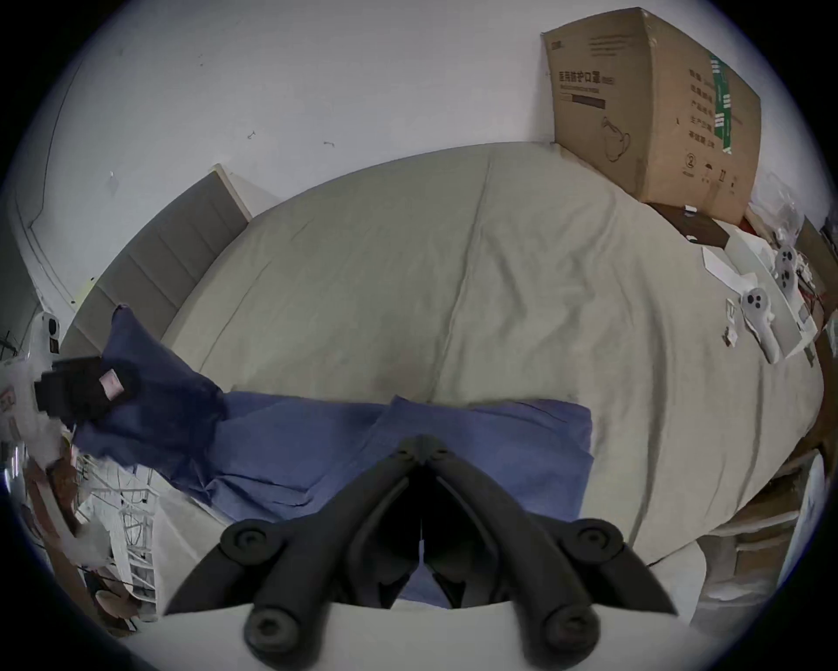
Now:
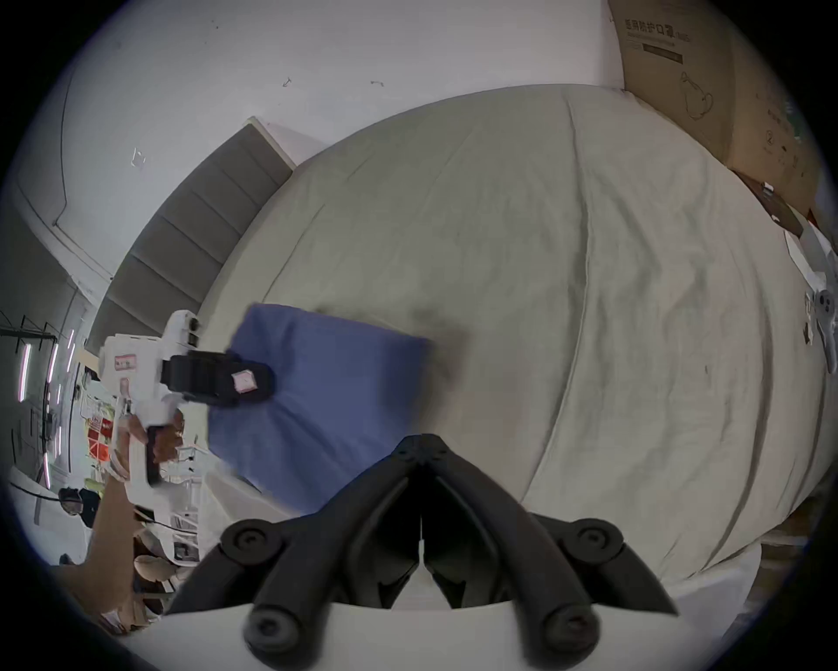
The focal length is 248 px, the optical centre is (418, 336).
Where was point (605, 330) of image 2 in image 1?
[462, 373]
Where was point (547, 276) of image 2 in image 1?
[420, 332]
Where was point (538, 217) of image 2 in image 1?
[425, 281]
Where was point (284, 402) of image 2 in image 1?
[222, 432]
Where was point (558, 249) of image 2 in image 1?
[434, 309]
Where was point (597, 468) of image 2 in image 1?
hidden
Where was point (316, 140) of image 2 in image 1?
[272, 194]
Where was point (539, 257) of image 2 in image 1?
[417, 317]
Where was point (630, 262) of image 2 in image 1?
[497, 313]
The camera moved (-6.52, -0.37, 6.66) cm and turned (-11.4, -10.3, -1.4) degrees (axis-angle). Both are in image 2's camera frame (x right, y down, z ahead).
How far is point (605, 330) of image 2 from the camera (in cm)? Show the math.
Same point in image 1: (462, 373)
Lens distortion: too large to triangulate
Depth by eye ≈ 16.3 cm
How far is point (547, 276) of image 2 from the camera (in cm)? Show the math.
Same point in image 1: (420, 332)
Lens distortion: too large to triangulate
Depth by eye ≈ 20.3 cm
